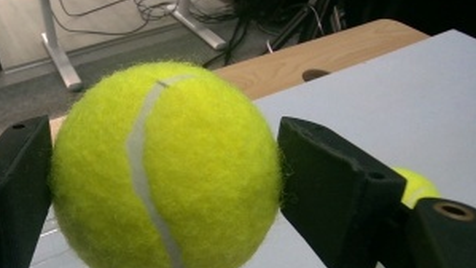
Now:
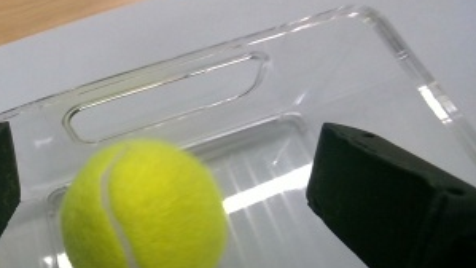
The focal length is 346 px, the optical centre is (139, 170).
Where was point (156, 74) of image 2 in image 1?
hidden
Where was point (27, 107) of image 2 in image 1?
out of view
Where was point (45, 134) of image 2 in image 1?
out of view
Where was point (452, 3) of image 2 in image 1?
hidden
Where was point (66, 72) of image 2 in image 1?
out of view
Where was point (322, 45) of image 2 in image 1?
hidden
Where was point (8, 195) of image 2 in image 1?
on the gripper
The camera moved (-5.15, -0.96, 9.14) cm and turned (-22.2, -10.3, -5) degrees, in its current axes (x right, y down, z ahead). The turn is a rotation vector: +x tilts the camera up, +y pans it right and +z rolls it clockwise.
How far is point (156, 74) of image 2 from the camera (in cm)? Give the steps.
Match in image 1: hidden, so can't triangulate
Estimated depth ≈ 13.2 cm
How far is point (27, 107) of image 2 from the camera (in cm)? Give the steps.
Match in image 1: out of view, so can't triangulate
Estimated depth ≈ 13.2 cm
